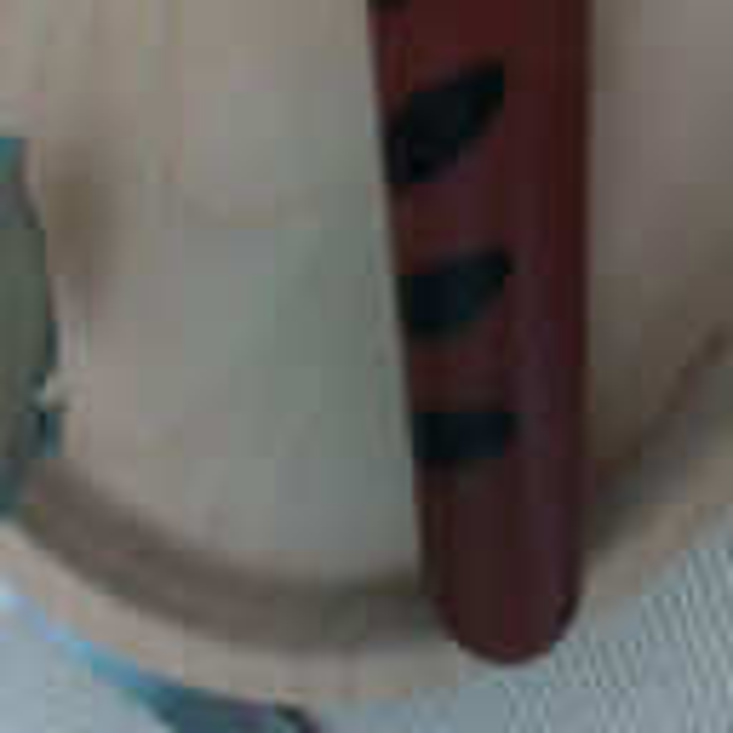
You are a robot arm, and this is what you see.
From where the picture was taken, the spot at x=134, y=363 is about 0.100 meters away.
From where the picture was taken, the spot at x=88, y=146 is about 0.091 meters away.
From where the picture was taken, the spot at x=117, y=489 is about 0.106 meters away.
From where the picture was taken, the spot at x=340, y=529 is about 0.106 meters away.
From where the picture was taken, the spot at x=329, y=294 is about 0.095 meters away.
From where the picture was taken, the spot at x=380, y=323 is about 0.096 meters away.
